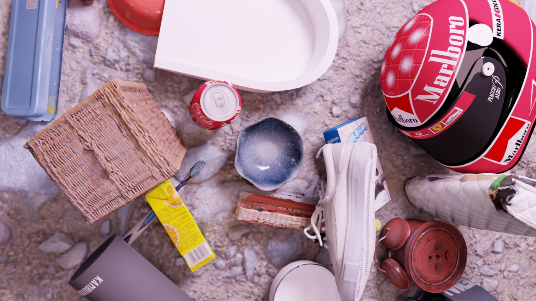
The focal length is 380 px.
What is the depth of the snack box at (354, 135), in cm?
63.3
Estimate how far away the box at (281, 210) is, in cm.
61.7
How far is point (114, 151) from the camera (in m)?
0.42
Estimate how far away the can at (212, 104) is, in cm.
54.7
